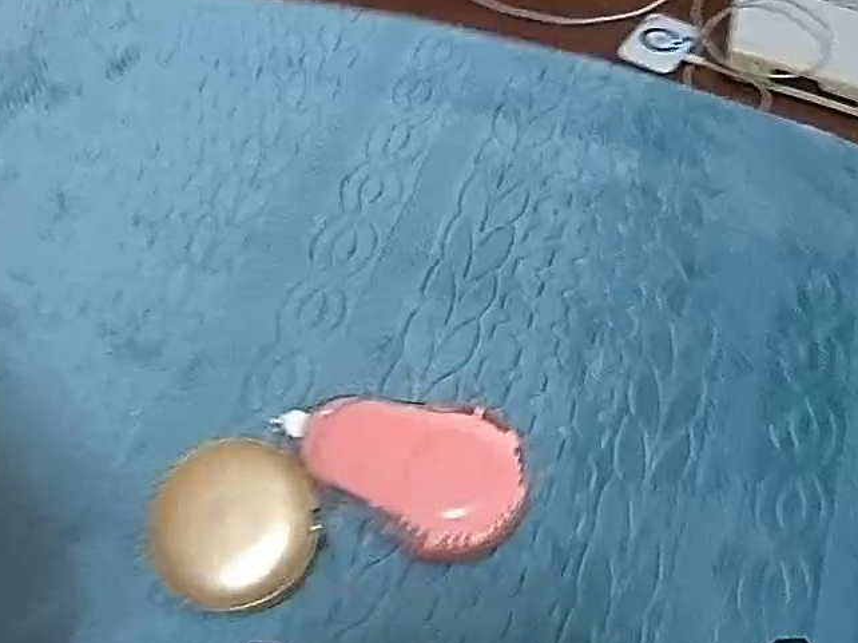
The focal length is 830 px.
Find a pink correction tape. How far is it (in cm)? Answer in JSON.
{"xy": [426, 480], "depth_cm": 23.5}
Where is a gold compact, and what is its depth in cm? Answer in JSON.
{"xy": [238, 523], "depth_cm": 22.6}
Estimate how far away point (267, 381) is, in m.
0.261
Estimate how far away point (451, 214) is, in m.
0.293
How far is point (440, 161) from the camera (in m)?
0.304
